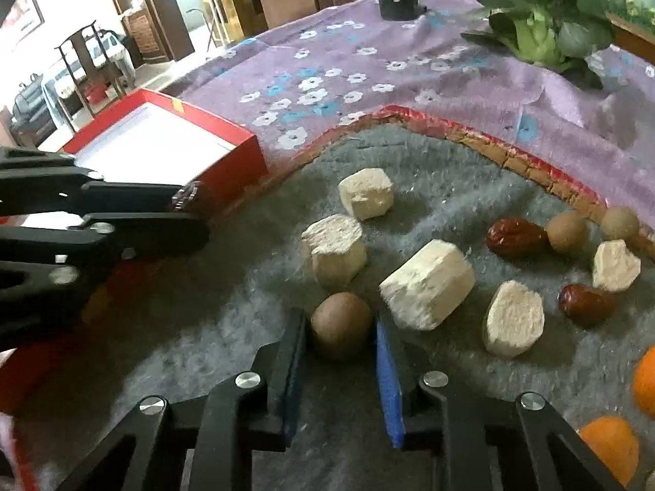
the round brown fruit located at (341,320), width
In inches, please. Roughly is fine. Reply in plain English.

Something like 1 inch.

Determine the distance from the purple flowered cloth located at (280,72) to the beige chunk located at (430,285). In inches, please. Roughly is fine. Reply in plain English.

I'd say 12 inches.

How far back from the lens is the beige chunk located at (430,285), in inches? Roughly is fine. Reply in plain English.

About 4 inches.

